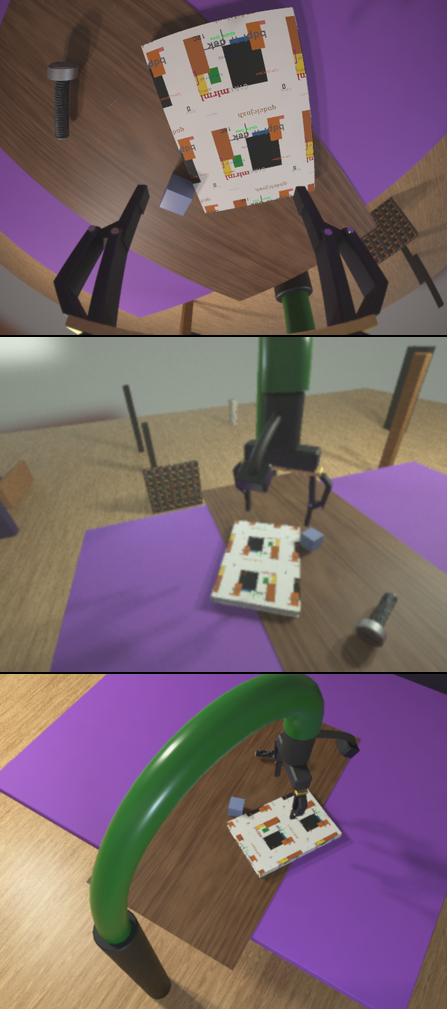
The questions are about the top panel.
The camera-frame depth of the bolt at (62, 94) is 194 millimetres.
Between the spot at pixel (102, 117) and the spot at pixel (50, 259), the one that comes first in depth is the spot at pixel (102, 117).
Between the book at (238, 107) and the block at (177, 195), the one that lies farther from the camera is the block.
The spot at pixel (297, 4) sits 173 millimetres from the camera.
